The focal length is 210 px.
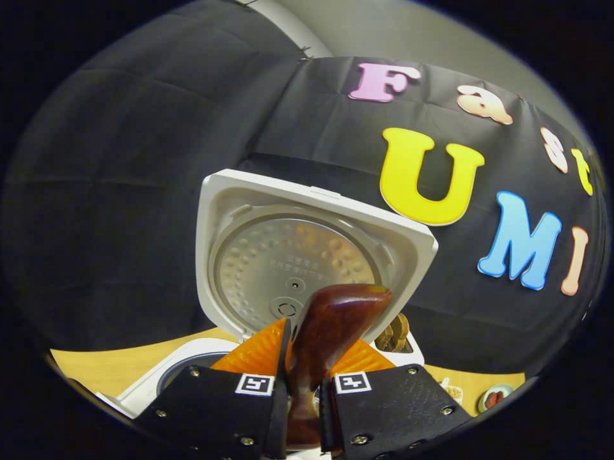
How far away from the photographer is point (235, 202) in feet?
0.58

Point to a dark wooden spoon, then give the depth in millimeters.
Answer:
[338,316], 67 millimeters

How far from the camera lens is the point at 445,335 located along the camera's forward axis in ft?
1.50

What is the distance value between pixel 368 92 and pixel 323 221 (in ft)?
2.52

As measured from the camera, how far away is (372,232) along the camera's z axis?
0.558 feet

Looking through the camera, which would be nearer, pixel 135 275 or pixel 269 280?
pixel 269 280

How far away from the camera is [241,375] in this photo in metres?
0.06

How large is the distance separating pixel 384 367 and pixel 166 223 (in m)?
0.95

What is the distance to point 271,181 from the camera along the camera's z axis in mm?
173

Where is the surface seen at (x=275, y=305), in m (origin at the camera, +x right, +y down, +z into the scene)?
(-0.032, 0.089, 0.198)

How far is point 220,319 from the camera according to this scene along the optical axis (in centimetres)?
20.4

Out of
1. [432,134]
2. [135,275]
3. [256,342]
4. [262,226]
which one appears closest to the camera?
[256,342]

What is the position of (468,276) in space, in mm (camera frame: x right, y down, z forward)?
(481, 154, 457)

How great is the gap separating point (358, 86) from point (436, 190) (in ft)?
1.90

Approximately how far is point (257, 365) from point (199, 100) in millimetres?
1069

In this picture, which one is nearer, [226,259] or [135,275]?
[226,259]

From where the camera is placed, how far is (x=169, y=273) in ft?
2.66

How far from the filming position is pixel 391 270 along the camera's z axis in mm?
177
